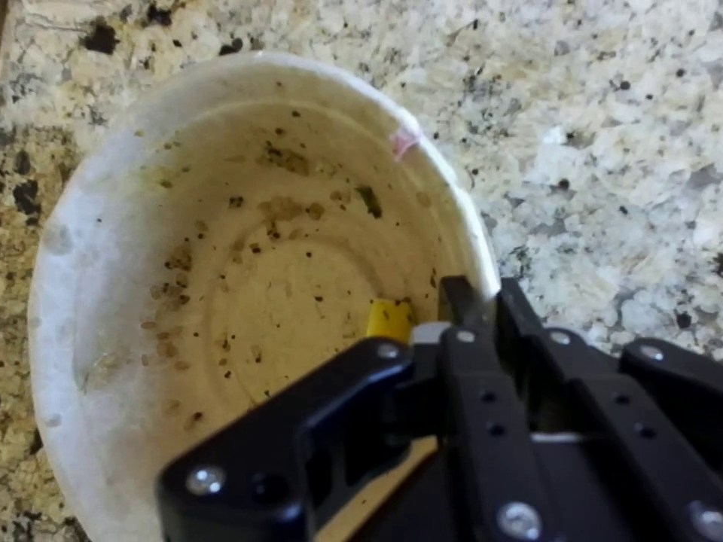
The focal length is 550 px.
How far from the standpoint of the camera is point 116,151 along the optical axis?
19.8 cm

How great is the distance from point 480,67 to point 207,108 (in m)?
0.126

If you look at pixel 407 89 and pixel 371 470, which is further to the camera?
pixel 407 89

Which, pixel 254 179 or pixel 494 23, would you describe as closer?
pixel 254 179

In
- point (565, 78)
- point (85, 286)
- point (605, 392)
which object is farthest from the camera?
point (565, 78)

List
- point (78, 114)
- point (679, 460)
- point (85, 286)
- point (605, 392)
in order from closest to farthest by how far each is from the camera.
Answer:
1. point (679, 460)
2. point (605, 392)
3. point (85, 286)
4. point (78, 114)

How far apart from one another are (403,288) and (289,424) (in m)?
0.128

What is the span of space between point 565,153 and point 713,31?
2.98 inches

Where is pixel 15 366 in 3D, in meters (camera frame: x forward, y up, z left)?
(0.316, -0.054, 0.193)

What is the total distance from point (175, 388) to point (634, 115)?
0.746 feet

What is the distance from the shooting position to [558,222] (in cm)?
24.1

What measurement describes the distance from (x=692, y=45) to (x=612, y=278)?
0.338 feet

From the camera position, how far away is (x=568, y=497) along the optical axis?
0.266 feet

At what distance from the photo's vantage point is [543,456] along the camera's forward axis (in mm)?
91

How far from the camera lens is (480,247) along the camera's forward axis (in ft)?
0.524

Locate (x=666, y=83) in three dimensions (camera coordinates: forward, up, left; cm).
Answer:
(23.0, 8.0, -12.9)

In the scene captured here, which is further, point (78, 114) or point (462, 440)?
point (78, 114)

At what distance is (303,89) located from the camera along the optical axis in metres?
0.178

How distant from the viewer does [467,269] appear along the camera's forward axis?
162 mm

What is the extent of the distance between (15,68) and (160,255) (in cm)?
17.6

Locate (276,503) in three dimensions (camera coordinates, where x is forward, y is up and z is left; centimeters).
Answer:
(8.8, -3.7, 1.3)

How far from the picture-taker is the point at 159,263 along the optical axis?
9.08 inches

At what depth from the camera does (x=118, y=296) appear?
22.3cm
